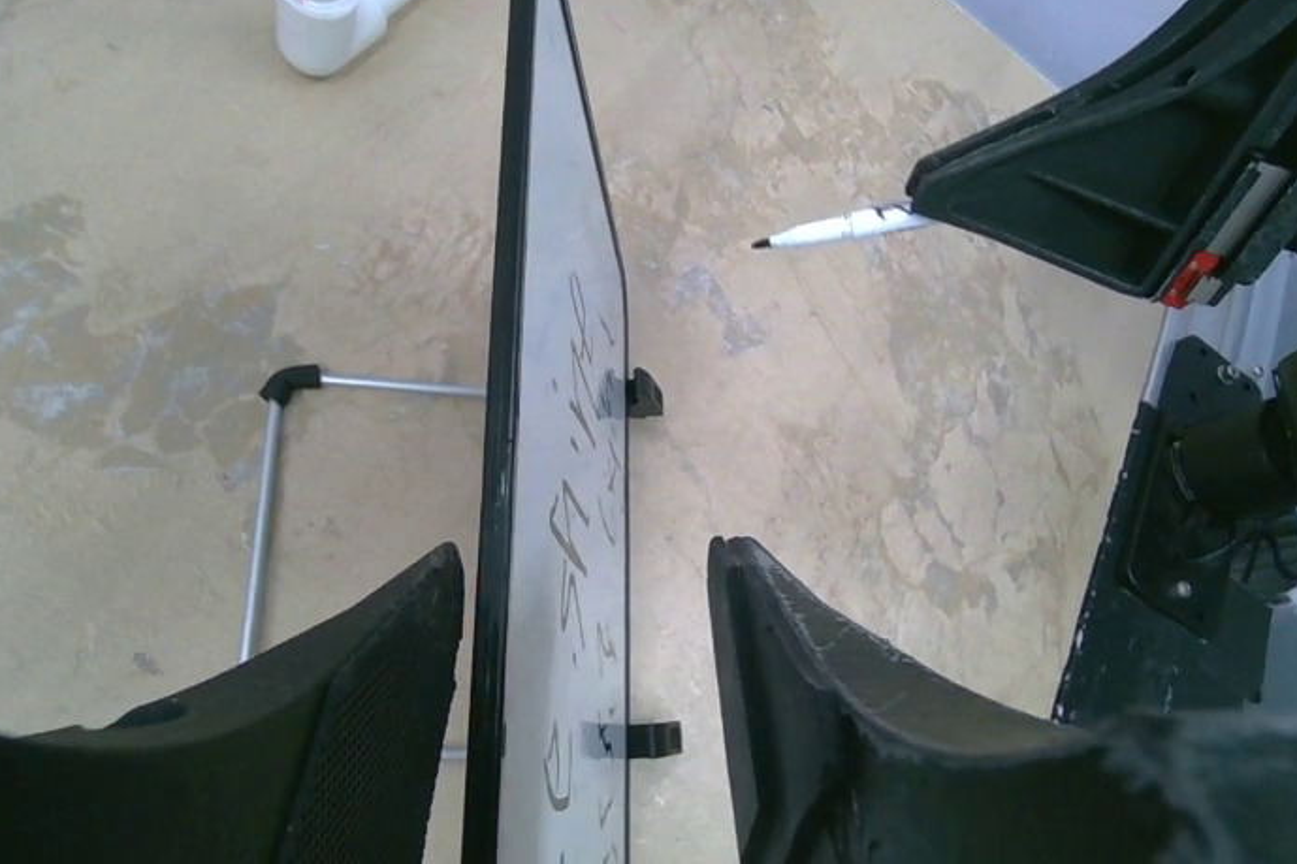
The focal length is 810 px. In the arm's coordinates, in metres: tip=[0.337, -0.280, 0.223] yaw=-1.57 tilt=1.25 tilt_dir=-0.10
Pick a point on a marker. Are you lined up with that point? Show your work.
Marker: pixel (881, 219)
Spot straight below the gripper: (564, 581)
Error right in the picture ≈ 0.112 m
Error up in the picture ≈ 0.137 m
Picture right, in the arm's axes = (cos(yaw), sin(yaw)) = (cos(-1.57), sin(-1.57)) = (0.001, -1.000)
Picture up, in the arm's axes = (-sin(yaw), cos(yaw)) = (1.000, 0.001)
Move = error right × picture right + error up × picture up = 0.112 × (0.001, -1.000) + 0.137 × (1.000, 0.001) = (0.137, -0.112) m
Goal = tip + move = (0.337, -0.280) + (0.137, -0.112) = (0.474, -0.392) m
Distance to move = √(0.137² + (-0.112)²) = 0.177 m
Lined up (within 0.02 m)? 0.177 ≥ 0.02, so no
